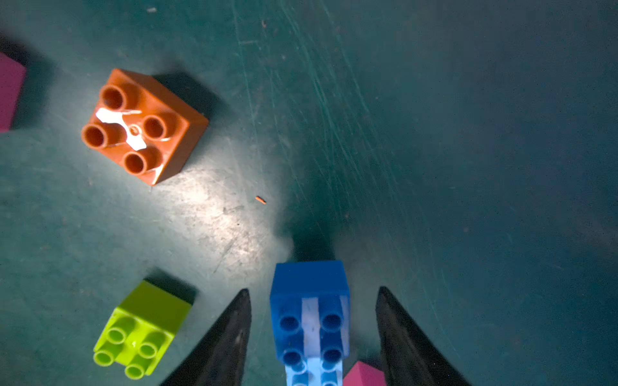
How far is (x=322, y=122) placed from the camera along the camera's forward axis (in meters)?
0.11

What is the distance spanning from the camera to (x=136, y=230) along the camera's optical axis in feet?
0.38

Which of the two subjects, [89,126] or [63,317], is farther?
[63,317]

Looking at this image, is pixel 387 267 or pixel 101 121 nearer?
pixel 101 121

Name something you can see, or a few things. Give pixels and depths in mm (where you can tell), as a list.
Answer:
- pink brick (362, 374)
- blue brick (307, 321): 88 mm
- light-blue brick (314, 371): 96 mm
- orange brick (140, 127): 87 mm

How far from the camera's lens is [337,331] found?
0.294 ft

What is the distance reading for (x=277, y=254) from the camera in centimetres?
12.3

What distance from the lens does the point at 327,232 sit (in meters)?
0.12

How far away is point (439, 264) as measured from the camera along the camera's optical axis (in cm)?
12.8

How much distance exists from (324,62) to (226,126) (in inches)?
2.11

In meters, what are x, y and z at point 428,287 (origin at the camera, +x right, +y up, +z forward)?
(0.074, -0.056, 0.131)

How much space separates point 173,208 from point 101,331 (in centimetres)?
9.4

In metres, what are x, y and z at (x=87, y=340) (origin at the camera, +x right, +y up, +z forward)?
(-0.137, -0.090, 0.135)

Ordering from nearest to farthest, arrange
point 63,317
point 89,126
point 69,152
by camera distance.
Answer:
point 89,126, point 69,152, point 63,317

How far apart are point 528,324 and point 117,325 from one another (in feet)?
0.79

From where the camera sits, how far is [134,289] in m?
0.12

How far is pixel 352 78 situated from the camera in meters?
0.10

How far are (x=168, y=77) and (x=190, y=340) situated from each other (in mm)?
143
